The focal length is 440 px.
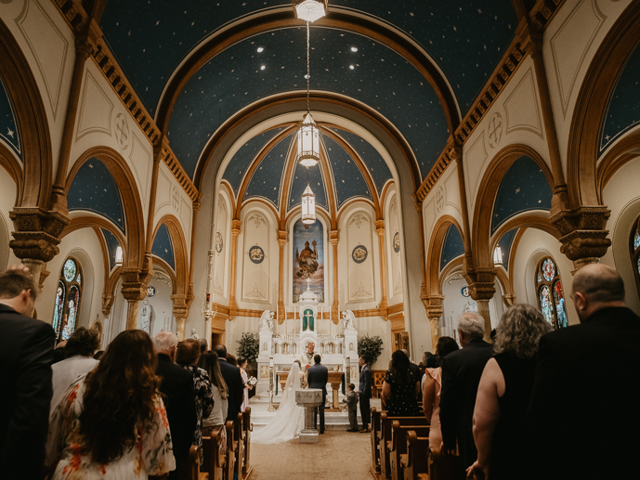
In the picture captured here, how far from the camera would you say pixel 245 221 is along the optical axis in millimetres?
19922

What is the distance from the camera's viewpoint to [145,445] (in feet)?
7.48

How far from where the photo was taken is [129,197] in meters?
8.96

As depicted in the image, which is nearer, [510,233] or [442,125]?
[442,125]

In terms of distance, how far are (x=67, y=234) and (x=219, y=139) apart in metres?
5.40

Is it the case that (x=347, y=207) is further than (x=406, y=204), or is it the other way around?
(x=347, y=207)

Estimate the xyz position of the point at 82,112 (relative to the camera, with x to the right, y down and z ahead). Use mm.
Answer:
(-3620, -1939, 6679)

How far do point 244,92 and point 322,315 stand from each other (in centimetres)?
948

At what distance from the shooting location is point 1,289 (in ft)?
6.71

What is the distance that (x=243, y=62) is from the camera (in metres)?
11.4

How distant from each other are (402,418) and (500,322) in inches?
113

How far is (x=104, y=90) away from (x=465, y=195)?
7.48m

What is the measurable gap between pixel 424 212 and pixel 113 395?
1193 centimetres

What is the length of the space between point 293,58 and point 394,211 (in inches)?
316

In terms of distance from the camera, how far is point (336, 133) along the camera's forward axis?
55.6ft

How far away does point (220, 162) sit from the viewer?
1362cm

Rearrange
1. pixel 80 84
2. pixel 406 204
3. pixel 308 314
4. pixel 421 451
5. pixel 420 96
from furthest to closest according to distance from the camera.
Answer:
pixel 308 314
pixel 406 204
pixel 420 96
pixel 80 84
pixel 421 451

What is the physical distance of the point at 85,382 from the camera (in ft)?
7.19

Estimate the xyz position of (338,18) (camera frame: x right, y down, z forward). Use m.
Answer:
(0.44, -5.28, 10.44)

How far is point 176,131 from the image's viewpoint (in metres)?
11.1

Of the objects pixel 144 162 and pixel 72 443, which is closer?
pixel 72 443

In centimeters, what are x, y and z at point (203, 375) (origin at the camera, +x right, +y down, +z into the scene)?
(-97, 114, 370)

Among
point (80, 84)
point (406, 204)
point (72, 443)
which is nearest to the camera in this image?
point (72, 443)
